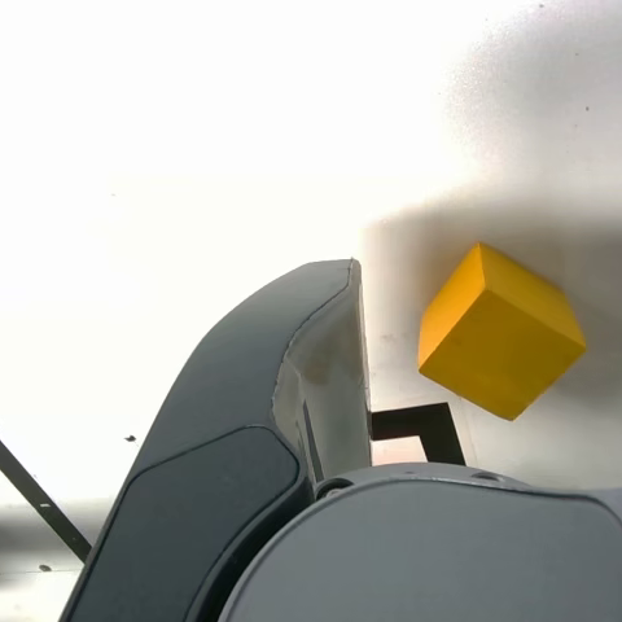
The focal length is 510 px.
Can the hand, opened 3.1 centimeters, get around the yellow cube? Reply YES or NO. NO
please estimate depth for the yellow cube 16.4 centimeters
